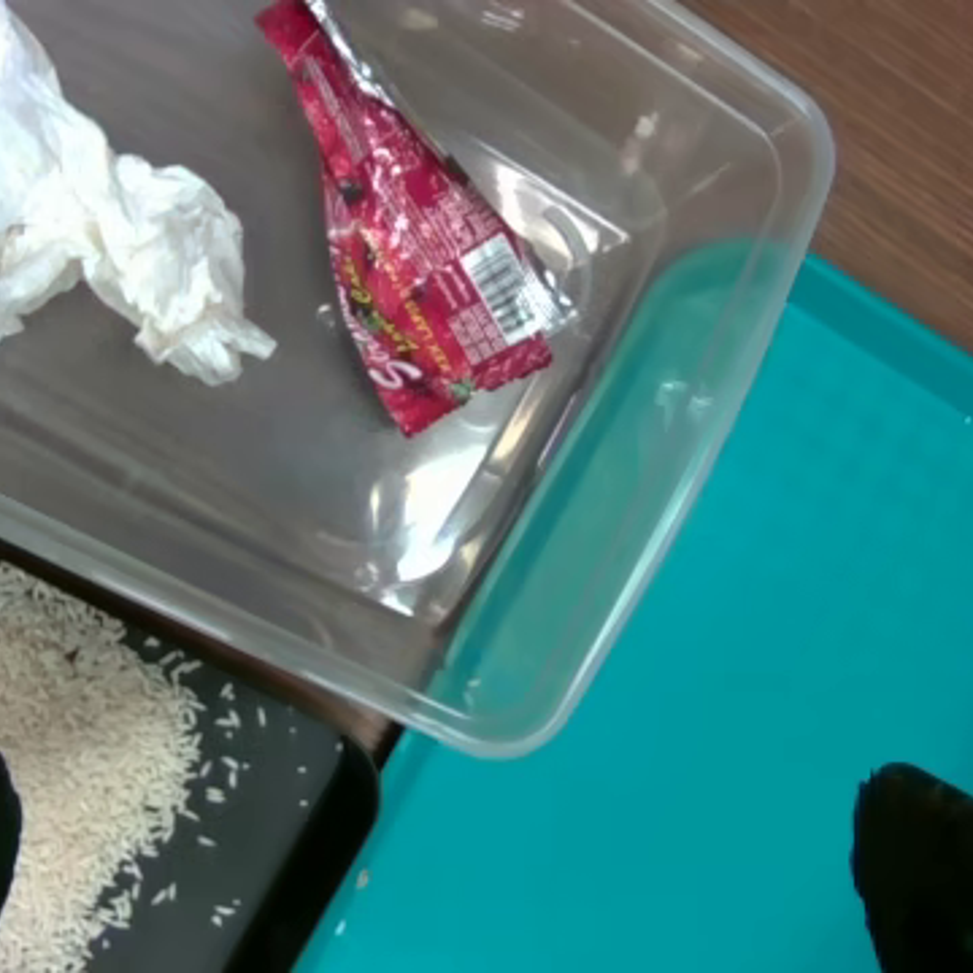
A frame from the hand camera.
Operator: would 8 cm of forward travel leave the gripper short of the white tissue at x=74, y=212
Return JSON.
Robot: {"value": true}
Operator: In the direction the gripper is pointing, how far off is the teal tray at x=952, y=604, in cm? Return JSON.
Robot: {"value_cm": 22.5}
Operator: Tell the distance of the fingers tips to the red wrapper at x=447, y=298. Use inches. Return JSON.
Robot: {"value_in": 8.3}
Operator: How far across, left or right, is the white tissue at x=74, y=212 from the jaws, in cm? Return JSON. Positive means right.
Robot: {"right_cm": -10.1}
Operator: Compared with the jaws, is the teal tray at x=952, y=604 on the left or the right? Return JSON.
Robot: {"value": "right"}
